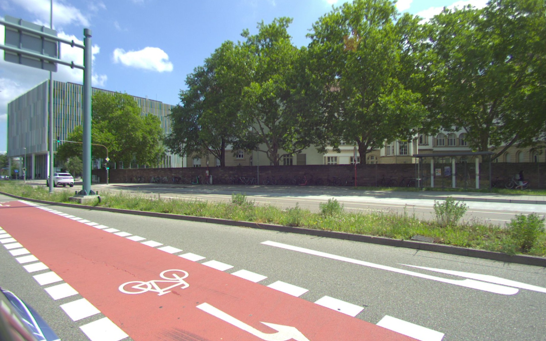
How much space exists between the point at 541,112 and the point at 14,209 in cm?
3586

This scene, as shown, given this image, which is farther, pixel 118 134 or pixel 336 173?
pixel 118 134

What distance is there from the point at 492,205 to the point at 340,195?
894 centimetres

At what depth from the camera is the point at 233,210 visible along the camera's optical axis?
26.9 feet

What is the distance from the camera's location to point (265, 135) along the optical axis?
3639 cm

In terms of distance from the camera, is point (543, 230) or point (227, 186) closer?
point (543, 230)

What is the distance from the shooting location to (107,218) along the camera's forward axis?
9.26 metres

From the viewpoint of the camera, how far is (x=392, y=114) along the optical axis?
2256 cm

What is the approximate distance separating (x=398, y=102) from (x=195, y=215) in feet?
63.9

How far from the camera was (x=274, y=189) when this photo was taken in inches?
1091

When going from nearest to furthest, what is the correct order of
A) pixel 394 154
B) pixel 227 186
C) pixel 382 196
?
pixel 382 196
pixel 227 186
pixel 394 154

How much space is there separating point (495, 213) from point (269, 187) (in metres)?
22.2

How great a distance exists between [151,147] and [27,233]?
50.2 metres

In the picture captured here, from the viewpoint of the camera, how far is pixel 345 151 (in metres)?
59.3

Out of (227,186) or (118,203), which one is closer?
(118,203)

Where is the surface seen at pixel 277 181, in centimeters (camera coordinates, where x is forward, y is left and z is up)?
(3369, -43, -123)

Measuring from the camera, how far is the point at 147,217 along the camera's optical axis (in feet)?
30.3

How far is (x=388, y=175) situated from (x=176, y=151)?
25026 mm

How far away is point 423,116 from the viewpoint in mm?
21632

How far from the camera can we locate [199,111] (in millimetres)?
34919

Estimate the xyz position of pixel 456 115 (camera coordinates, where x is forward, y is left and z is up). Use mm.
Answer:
(28260, -17094, 5018)

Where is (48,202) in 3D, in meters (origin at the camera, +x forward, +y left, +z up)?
(13.48, 10.22, -1.40)

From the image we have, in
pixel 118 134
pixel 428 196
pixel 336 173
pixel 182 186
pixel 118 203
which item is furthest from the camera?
pixel 118 134
